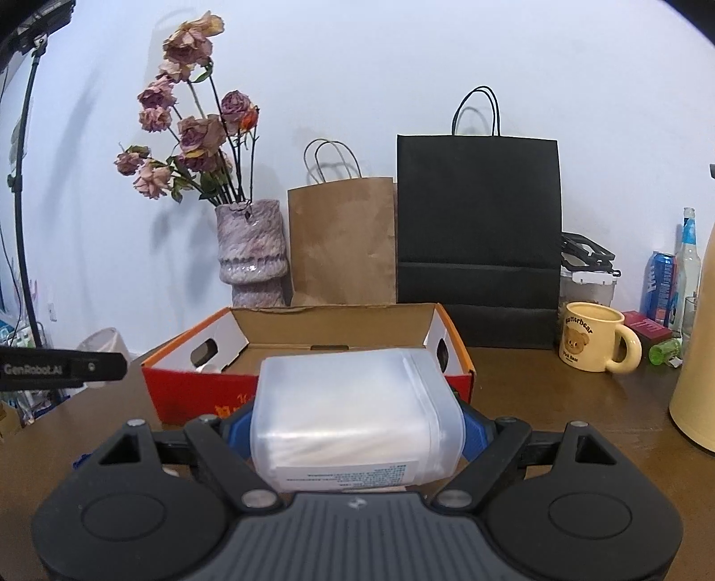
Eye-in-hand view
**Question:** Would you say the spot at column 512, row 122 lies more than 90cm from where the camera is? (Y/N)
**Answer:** N.

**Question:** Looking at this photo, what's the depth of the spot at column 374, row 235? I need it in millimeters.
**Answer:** 539mm.

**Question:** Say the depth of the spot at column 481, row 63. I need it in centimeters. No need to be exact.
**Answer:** 44cm.

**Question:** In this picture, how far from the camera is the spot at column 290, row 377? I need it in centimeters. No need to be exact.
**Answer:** 12cm.

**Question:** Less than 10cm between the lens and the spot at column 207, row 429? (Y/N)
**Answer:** Y.

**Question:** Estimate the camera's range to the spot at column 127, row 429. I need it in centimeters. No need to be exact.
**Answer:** 7cm.

